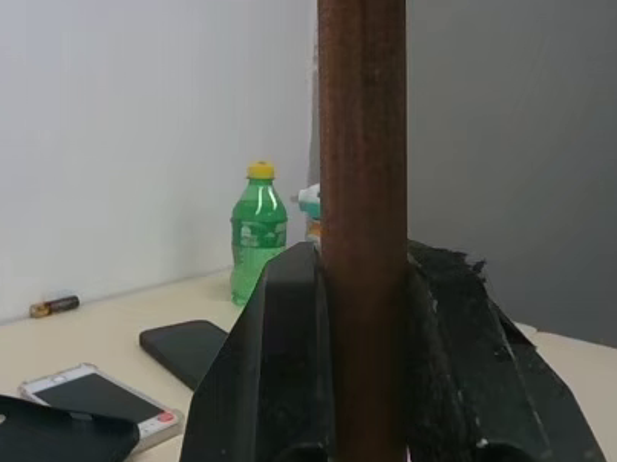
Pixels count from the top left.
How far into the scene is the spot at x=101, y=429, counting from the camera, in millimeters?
427
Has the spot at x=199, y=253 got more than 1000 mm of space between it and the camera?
no
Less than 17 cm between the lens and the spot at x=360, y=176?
yes
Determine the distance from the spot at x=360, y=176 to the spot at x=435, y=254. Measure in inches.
0.6
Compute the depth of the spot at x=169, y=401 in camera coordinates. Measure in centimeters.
49.0
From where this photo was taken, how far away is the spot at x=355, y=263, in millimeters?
83
